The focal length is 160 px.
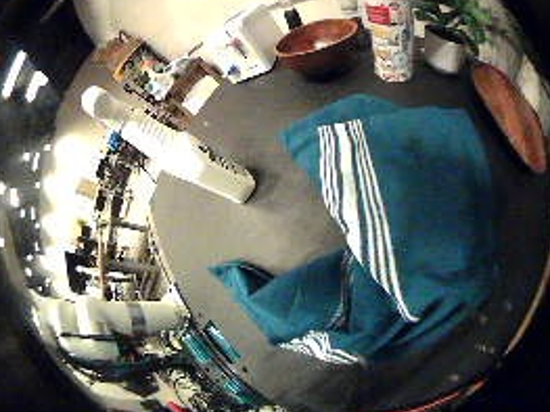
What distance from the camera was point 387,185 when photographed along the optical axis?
0.15 metres

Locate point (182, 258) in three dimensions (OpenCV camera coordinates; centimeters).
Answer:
(-21.6, 13.0, 33.6)

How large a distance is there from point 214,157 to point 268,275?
188 mm

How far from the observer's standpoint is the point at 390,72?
169 millimetres

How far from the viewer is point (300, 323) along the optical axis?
13.8 centimetres

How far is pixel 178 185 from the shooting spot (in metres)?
0.42

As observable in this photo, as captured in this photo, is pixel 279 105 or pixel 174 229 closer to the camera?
pixel 279 105

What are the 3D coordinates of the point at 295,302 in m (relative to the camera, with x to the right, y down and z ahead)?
(0.020, 0.096, 0.145)

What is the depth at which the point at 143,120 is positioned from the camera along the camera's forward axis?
128 millimetres

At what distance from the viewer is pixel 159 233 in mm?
419

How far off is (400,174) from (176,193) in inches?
20.26

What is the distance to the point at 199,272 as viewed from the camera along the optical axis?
0.30 meters

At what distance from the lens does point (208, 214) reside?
32.5 centimetres

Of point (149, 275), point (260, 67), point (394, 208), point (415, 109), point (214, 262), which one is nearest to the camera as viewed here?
point (394, 208)

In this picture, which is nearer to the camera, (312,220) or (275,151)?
(312,220)

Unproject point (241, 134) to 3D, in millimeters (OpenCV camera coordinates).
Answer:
(-80, -165, 337)

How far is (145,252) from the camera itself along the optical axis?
2.09 m

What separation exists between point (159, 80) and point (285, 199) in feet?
4.14

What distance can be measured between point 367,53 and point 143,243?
10.793 ft

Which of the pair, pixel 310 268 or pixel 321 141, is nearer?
pixel 310 268

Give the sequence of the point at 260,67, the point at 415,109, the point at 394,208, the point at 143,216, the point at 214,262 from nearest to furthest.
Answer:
the point at 394,208
the point at 415,109
the point at 214,262
the point at 260,67
the point at 143,216

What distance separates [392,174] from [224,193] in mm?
227

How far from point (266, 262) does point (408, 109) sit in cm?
33.4
